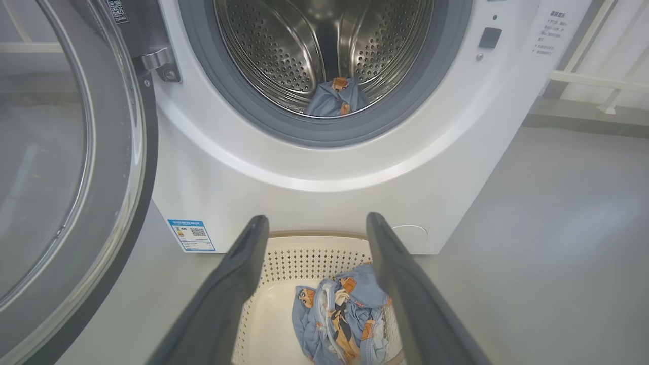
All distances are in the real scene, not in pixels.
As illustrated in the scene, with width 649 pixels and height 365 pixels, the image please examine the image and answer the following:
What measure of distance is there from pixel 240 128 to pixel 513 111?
1.309ft

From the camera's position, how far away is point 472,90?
347 mm

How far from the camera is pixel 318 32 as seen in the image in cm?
60.6

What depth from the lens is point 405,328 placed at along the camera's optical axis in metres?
0.067

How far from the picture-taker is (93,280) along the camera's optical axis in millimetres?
180

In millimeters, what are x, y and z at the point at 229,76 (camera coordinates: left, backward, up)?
(123, -326, 131)

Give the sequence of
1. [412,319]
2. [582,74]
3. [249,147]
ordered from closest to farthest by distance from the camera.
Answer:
1. [412,319]
2. [249,147]
3. [582,74]

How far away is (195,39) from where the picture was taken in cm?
29.4

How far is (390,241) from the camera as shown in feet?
0.285

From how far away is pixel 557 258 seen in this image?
1.972 feet

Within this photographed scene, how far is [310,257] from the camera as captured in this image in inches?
19.76

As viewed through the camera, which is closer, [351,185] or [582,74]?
[351,185]

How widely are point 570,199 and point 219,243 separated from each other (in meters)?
1.070

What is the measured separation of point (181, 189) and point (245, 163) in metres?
0.122

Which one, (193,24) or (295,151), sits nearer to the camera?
(193,24)

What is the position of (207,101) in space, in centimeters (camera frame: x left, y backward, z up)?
(16.2, -34.5, 10.4)

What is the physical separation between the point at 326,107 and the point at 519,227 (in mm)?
640

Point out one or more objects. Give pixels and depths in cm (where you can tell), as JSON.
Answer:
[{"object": "washing machine door", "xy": [65, 167]}, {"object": "drum", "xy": [283, 56]}, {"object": "basket", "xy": [303, 261], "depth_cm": 50.7}, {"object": "clothes", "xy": [340, 319], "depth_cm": 41.8}]
